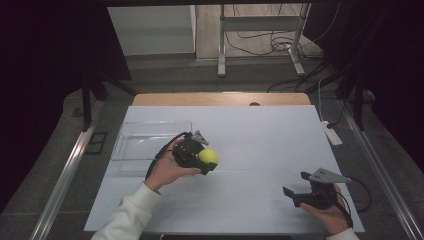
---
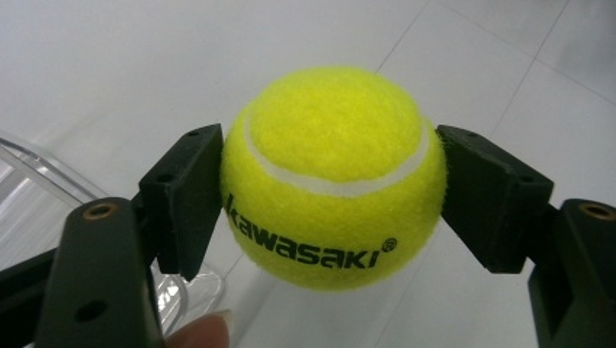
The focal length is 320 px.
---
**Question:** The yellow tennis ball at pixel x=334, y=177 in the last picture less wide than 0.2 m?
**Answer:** Yes.

